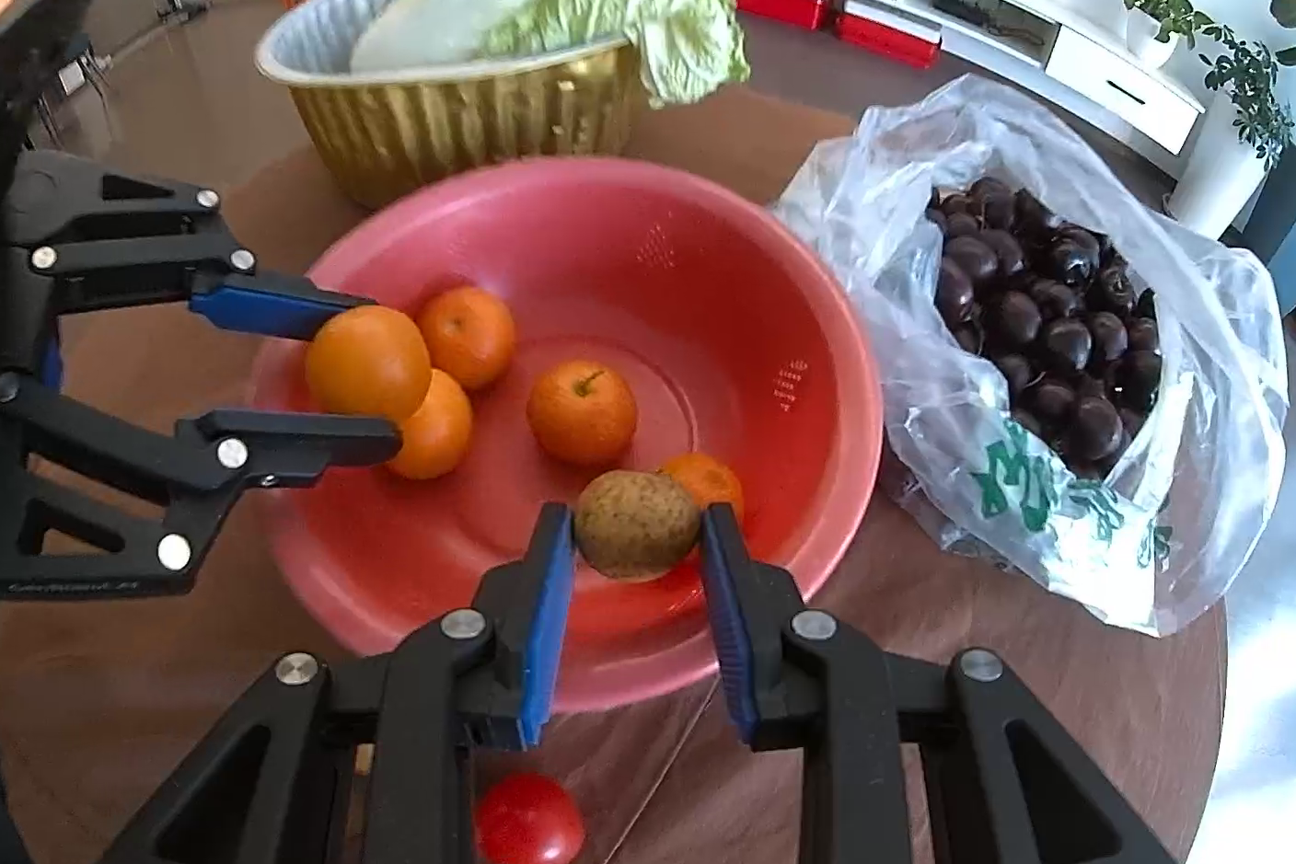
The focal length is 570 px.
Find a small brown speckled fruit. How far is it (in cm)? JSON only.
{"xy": [635, 525], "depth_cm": 11.3}
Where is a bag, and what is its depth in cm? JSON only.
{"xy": [845, 205], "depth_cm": 19.3}
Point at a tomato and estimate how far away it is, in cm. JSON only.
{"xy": [528, 820], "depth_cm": 11.1}
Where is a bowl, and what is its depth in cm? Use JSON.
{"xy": [641, 268], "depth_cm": 22.6}
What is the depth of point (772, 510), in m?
0.153
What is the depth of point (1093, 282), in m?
0.221
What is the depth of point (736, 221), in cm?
19.8
